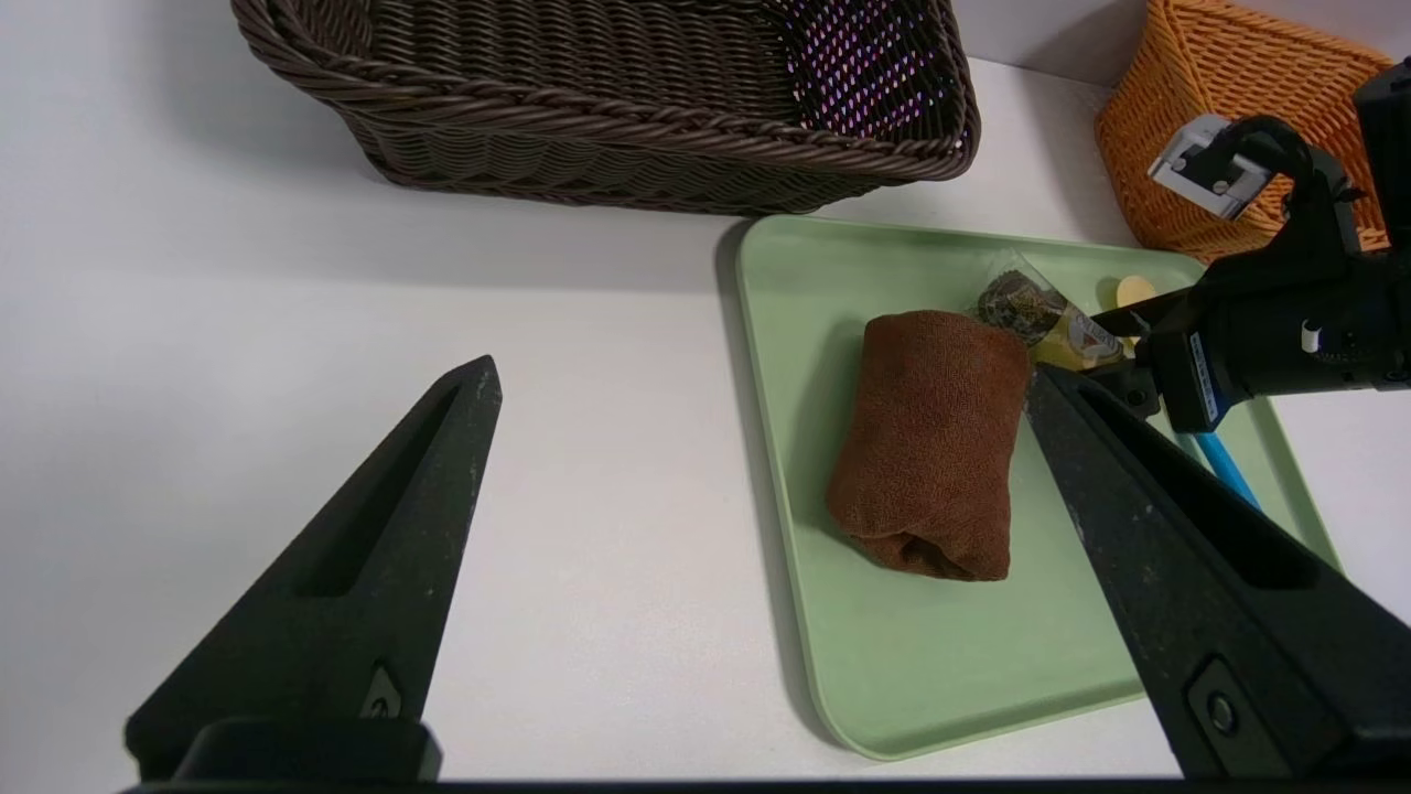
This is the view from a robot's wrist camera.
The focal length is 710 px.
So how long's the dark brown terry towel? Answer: 122 millimetres.
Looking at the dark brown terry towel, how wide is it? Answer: 74 millimetres.
